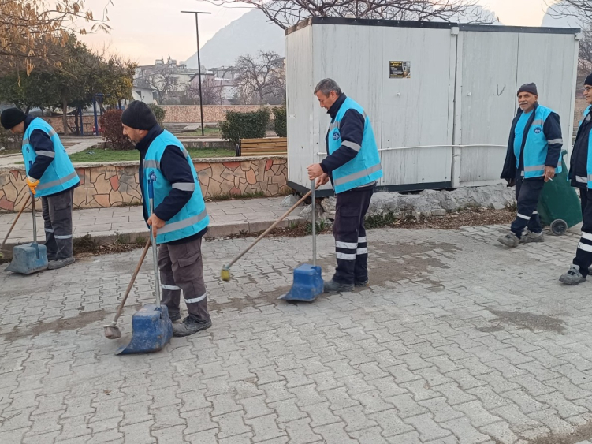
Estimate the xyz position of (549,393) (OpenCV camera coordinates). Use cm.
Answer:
(145, 98, 327)

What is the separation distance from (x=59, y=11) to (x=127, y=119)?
708 cm

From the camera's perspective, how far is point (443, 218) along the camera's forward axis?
8154mm

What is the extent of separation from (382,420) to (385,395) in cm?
28

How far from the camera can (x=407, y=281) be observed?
18.1ft

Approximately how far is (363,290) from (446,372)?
1753 mm

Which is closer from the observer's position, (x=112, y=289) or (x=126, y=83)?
(x=112, y=289)

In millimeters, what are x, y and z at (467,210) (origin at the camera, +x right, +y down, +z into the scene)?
(2501, -161, 8357)

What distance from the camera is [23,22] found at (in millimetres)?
10080

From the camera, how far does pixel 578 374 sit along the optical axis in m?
3.47

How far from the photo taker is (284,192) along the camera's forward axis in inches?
381

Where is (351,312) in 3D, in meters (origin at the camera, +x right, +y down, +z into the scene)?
(0.46, 0.74, 4.70)

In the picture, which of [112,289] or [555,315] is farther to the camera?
[112,289]

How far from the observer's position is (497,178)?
8626 millimetres

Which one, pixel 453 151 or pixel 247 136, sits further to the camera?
pixel 247 136

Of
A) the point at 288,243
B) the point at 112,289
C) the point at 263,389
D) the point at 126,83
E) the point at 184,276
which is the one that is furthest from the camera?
the point at 126,83

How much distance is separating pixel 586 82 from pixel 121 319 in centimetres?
441

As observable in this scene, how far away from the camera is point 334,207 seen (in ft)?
26.0

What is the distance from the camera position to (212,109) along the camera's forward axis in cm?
4527

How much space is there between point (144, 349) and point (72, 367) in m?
0.46

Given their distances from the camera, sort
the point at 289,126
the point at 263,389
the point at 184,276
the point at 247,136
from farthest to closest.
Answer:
the point at 247,136
the point at 289,126
the point at 184,276
the point at 263,389

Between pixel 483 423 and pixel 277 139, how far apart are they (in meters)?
9.82

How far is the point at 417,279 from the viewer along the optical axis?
218 inches
